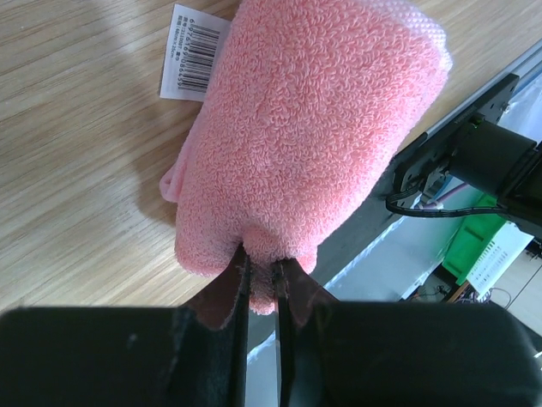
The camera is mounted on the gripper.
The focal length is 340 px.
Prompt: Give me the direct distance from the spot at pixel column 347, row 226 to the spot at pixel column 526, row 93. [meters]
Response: Somewhere around 0.340 meters.

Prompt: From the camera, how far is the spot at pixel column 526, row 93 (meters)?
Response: About 0.434 meters.

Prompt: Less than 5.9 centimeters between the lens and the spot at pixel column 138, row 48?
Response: no

